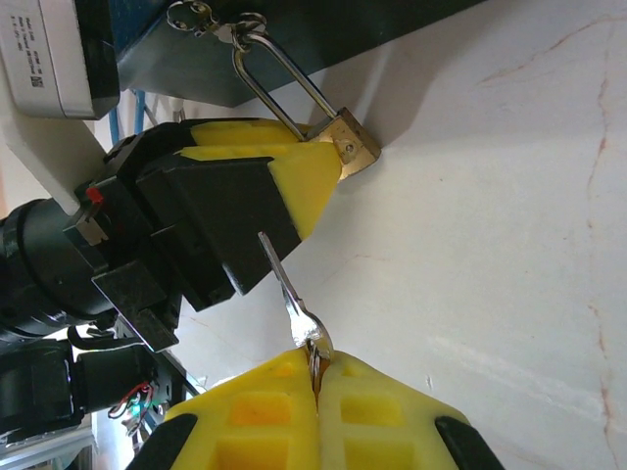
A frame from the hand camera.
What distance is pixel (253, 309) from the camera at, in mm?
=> 257 mm
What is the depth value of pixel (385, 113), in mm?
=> 168 mm
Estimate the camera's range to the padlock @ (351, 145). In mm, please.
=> 163 mm
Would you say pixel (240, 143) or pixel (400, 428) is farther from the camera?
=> Pixel (240, 143)
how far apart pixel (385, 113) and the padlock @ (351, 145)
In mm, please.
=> 22 mm
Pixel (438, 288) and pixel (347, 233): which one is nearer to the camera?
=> Pixel (438, 288)
